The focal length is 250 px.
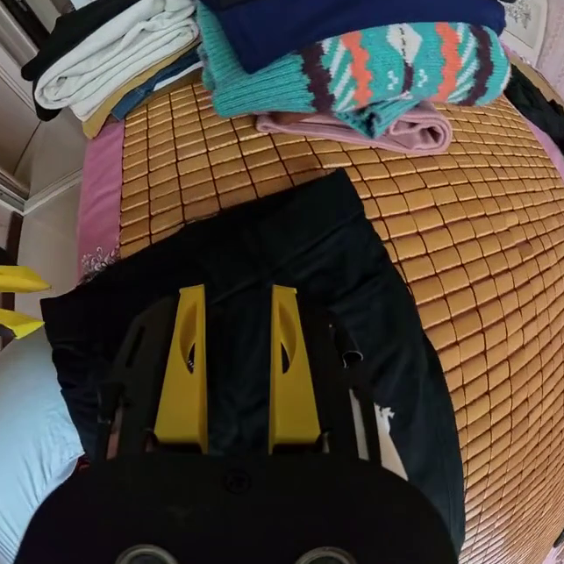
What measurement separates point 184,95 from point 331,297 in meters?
0.383

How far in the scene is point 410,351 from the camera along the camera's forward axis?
0.713 ft

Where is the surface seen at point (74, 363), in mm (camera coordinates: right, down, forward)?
(-223, 90, 194)

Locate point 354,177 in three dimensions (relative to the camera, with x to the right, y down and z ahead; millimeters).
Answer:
(88, -121, 271)

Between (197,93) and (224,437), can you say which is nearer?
(224,437)

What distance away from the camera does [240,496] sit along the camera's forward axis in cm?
3.9

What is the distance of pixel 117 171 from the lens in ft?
0.911

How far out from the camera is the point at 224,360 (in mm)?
216

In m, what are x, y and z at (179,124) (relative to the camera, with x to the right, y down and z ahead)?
(-0.140, -0.231, 0.294)

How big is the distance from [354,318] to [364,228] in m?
0.091

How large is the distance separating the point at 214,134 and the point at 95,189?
19.2 centimetres

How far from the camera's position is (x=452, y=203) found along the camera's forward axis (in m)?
0.270

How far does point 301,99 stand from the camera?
0.197m

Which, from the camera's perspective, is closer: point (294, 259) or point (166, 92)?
point (294, 259)

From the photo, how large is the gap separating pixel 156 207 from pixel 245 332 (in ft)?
0.595

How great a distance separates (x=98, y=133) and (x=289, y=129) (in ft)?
1.074

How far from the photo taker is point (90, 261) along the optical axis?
0.812 ft

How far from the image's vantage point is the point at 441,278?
24.7cm

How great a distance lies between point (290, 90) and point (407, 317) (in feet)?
0.776

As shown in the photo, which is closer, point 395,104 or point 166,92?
point 395,104

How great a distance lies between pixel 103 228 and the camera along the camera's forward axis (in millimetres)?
258
